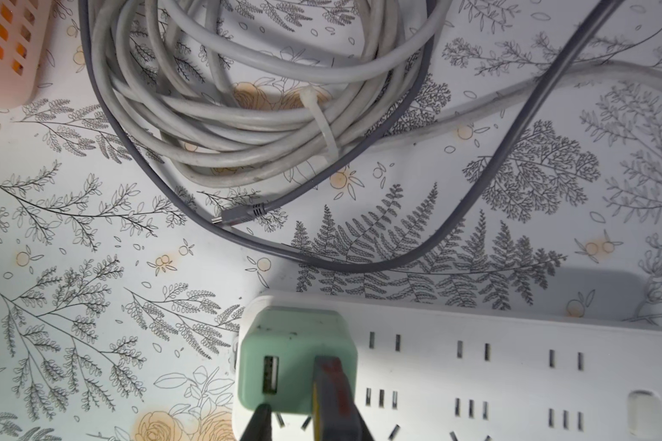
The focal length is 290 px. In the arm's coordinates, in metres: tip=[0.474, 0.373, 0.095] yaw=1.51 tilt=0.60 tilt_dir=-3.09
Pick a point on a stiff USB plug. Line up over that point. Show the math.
Stiff USB plug: at (331, 397)
Going straight down, the gripper lands at: (303, 419)
Gap right in the image ≈ 0.008 m
Gap up in the image ≈ 0.013 m
Image right, in the arm's axes = (cos(yaw), sin(yaw)) = (cos(1.51), sin(1.51)) = (0.061, 0.998)
Image up, in the arm's axes = (-sin(yaw), cos(yaw)) = (-0.998, 0.061)
Move = gap right × image right + gap up × image up = 0.008 × (0.061, 0.998) + 0.013 × (-0.998, 0.061) = (-0.012, 0.009) m
Goal = tip + move = (0.474, 0.373) + (-0.012, 0.009) = (0.462, 0.382) m
Length of the move = √((-0.012)² + 0.009²) = 0.015 m
Lined up before the move (within 0.02 m)? 0.015 < 0.02, so yes
